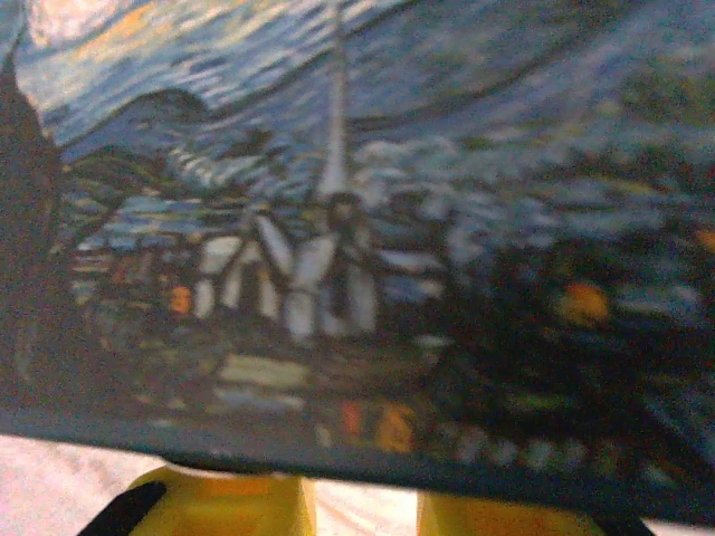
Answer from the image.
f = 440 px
What is the depth value of the spot at <64, 501>? I need it in m. Digits only. 0.193
Estimate the camera's range to the spot at <64, 486>. I need it in m. Digits only. 0.193
Estimate the real-world distance between the spot at <49, 507> and the spot at <24, 509>. I need it in m. Digits only. 0.016
Camera-to-spot at <24, 509> range? I need it in m. Digits only. 0.201
Distance of the spot at <49, 507> from camera < 0.08 m? No.
the spot at <50, 515> further than 0.097 m from cam Yes.
